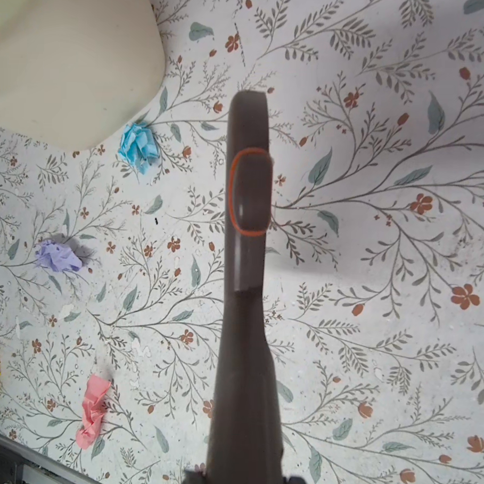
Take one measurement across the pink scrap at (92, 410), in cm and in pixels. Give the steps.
Actual size ≈ 8.8 cm
Edge pixels: (86, 448), (99, 377)
Size in the image = √((99 - 86)² + (448 - 377)²) = 72 px
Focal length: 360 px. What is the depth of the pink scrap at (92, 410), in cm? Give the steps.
Distance = focal length · actual size / size in the image = 360 · 8.8 / 72 = 44.0 cm
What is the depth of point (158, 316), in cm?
40.1
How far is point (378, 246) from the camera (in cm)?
30.2
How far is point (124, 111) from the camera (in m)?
0.402
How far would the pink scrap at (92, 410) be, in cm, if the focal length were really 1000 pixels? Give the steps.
Distance = focal length · actual size / size in the image = 1000 · 8.8 / 72 = 122.2 cm
